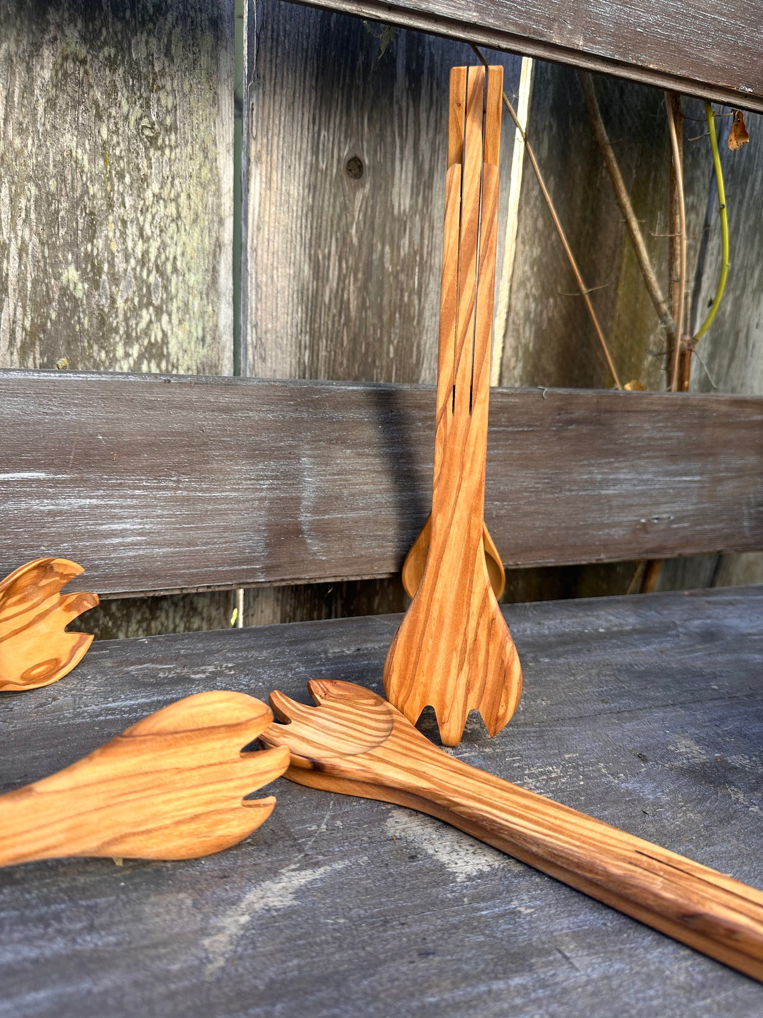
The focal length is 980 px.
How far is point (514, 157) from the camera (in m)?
0.56
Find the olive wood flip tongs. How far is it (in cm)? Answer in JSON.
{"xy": [456, 566], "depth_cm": 39.9}
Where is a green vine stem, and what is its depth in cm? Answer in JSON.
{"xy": [722, 224], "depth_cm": 60.2}
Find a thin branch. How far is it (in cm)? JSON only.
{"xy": [559, 232], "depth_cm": 55.5}
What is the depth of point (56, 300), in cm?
48.4
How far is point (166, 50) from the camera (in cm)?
48.0
